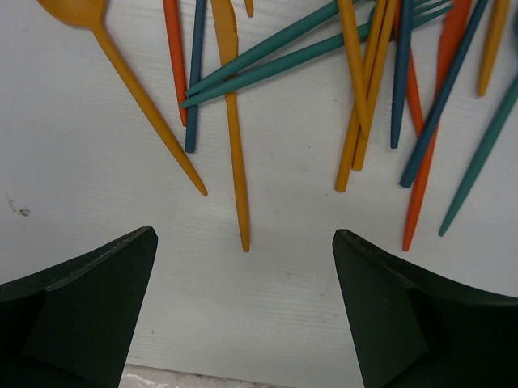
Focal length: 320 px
fingertips to the orange knife seen at column 234, row 129 ... 3.8 inches
the orange spoon seen at column 121, row 65 lateral side vs the fingertips ... Left
fingers to the orange spoon seen at column 121, row 65 forward along the gripper's pointing direction ... 4.5 inches
